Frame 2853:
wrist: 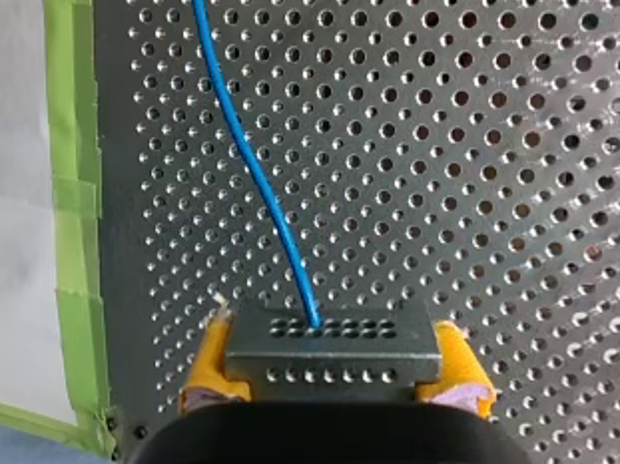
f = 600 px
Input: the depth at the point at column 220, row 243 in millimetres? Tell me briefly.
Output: Depth: 405 mm.
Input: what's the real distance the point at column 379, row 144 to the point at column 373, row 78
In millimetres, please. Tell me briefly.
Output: About 37 mm, straight-line.
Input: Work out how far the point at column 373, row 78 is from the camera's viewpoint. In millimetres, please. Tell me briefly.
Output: Depth: 345 mm.
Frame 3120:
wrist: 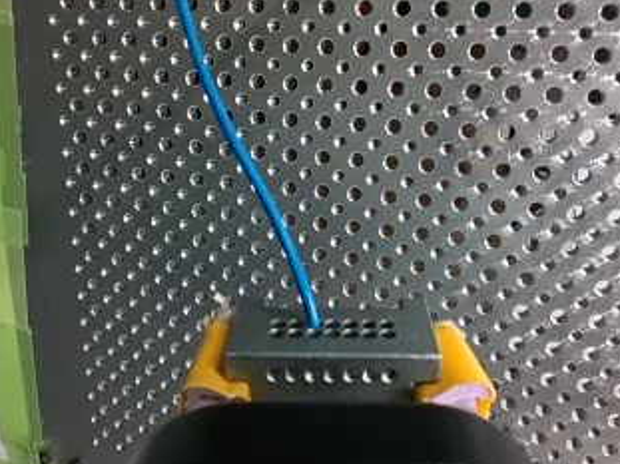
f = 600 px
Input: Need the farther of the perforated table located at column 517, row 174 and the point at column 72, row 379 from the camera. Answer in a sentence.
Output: The point at column 72, row 379 is more distant.
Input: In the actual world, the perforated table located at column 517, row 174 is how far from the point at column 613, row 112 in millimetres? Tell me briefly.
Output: Estimated: 53 mm.
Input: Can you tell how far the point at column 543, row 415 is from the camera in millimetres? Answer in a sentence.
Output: It's roughly 340 mm from the lens.
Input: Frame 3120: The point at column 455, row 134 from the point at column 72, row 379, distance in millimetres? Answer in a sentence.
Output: That's roughly 315 mm.
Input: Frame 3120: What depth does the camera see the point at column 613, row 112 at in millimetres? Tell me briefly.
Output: About 293 mm.
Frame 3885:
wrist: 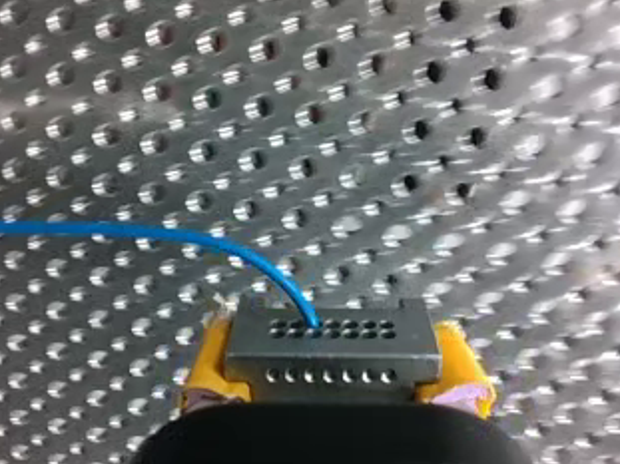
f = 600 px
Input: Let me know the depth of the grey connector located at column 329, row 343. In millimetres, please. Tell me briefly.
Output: Roughly 107 mm.
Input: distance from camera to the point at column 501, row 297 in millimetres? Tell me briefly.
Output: About 220 mm from the camera.
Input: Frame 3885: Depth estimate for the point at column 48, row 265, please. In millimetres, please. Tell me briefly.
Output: 253 mm or so.
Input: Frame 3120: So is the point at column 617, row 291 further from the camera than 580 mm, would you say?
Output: nope
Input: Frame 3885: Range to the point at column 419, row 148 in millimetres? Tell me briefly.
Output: Roughly 212 mm.
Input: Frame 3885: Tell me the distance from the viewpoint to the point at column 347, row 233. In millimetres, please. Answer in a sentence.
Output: That's 225 mm.
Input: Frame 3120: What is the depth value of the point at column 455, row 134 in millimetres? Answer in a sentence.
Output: It's about 317 mm away.
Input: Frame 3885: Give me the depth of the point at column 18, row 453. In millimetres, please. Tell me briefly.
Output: 281 mm.
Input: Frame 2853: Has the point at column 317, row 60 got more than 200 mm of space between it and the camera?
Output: yep
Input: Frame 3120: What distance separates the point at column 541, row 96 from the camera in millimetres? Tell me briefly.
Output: 301 mm from the camera.
